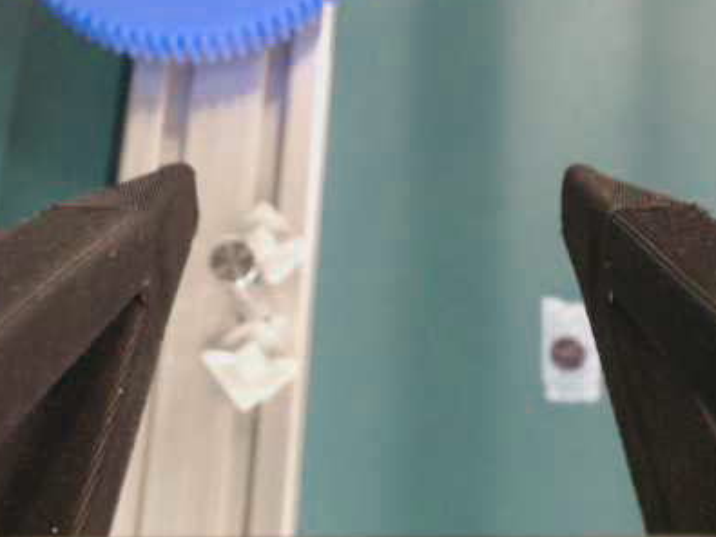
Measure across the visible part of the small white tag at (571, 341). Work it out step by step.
Actual size ≈ 3.1 cm
Opposite edges: (571, 302), (571, 401)
Size in pixels = 401 - 302 = 99 px
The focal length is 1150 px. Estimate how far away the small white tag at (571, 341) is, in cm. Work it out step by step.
Distance from the camera = focal length × actual size / size in pixels = 1150 × 3.1 / 99 = 36.0 cm
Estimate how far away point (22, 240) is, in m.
0.13
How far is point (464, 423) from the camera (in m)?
0.34
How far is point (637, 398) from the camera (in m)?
0.14
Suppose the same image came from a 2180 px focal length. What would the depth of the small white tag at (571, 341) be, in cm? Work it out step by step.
Distance from the camera = focal length × actual size / size in pixels = 2180 × 3.1 / 99 = 68.3 cm
